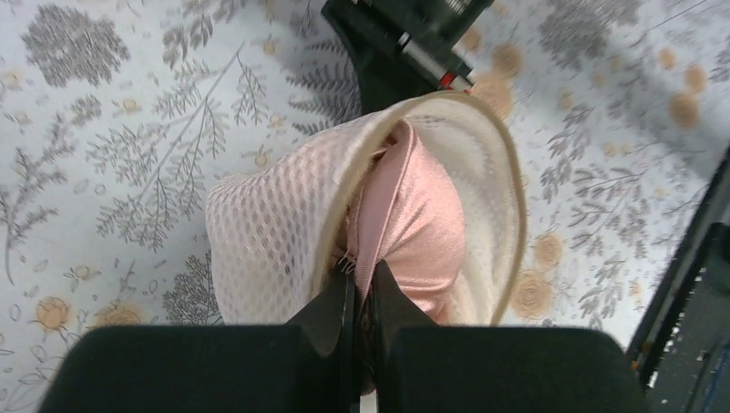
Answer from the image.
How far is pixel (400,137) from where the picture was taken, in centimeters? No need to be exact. 13
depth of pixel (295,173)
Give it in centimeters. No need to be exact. 13
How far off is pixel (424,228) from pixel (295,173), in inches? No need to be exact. 2
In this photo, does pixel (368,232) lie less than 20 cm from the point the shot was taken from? Yes
